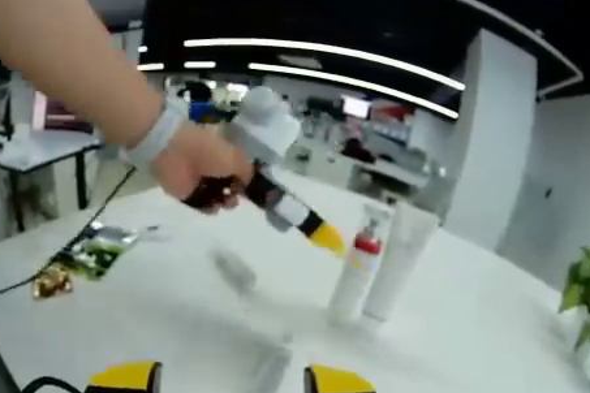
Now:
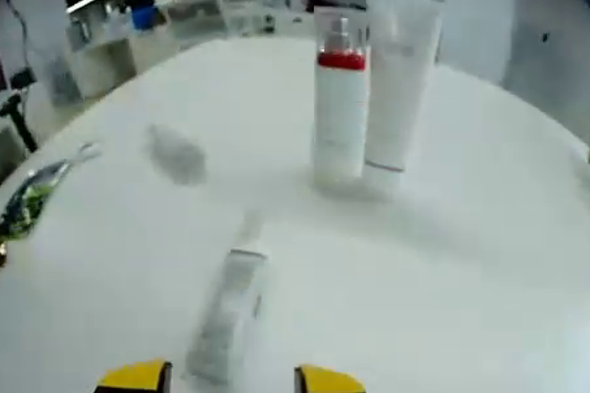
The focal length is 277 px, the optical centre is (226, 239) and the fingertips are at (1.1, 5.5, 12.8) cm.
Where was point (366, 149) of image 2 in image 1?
[366, 304]
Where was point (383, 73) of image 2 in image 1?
[390, 258]
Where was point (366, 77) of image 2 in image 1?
[379, 258]
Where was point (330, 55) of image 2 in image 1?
[361, 241]
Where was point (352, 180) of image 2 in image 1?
[353, 323]
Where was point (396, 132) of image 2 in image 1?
[388, 295]
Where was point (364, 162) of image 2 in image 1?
[363, 312]
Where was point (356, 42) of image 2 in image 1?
[379, 234]
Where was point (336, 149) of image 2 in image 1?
[349, 300]
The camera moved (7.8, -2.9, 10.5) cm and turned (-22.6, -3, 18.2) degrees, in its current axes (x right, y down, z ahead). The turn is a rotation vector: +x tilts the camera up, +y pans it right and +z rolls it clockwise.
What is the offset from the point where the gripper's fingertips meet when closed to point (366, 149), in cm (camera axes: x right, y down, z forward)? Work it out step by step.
Match in image 1: (366, 304)
Lens distortion: too large to triangulate
Depth ≈ 20.6 cm
Right of the camera ≈ 12.0 cm
Down from the camera ≈ -7.8 cm
Offset = (right, down, depth) - fingertips = (12.0, -7.8, 20.6) - (1.1, 5.5, 12.8) = (10.9, -13.3, 7.8) cm
If I closed now, would that point be between the fingertips? no
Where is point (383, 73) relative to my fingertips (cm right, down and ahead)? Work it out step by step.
Match in image 1: (390, 258)
Lens distortion: too large to triangulate
Depth ≈ 14.9 cm
Right of the camera ≈ 11.3 cm
Down from the camera ≈ -12.0 cm
Offset = (right, down, depth) - fingertips = (11.3, -12.0, 14.9) - (1.1, 5.5, 12.8) = (10.2, -17.5, 2.1) cm
If I closed now, would that point be between the fingertips? no
